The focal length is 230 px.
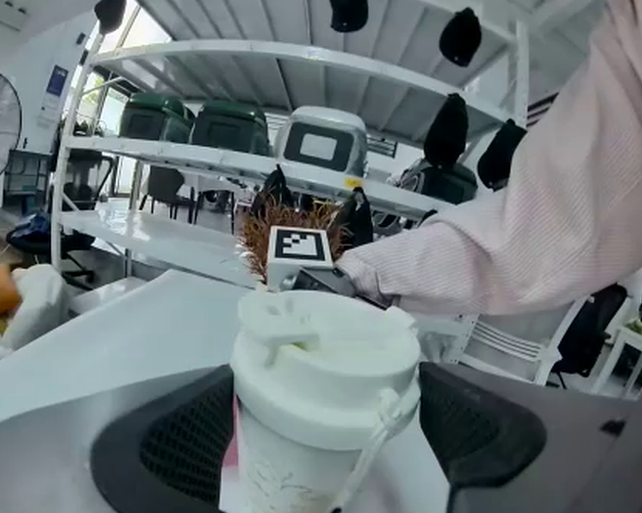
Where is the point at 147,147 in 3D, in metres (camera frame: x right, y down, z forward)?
(-0.649, -0.408, 0.712)

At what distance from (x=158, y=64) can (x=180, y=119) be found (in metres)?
0.35

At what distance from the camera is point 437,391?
0.235 feet

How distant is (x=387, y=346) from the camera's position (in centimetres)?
7.5

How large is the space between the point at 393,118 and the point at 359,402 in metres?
1.27

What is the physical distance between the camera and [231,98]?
1143 millimetres

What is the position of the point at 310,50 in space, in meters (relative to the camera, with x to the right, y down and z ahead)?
(-0.040, -0.710, 0.646)

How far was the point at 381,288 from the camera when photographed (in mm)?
232

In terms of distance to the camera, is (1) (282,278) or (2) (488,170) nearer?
(1) (282,278)

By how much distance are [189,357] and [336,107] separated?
124.2 cm

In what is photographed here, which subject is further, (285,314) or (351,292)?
(351,292)

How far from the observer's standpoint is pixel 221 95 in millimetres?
1147

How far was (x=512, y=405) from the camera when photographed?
0.145 ft

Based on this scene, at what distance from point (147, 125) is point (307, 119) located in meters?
0.69

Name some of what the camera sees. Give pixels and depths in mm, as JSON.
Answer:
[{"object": "cup", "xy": [316, 419], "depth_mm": 57}]

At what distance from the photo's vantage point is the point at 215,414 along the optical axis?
2.57 inches

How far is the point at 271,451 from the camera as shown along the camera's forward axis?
66 mm

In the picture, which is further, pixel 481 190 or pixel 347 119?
pixel 481 190
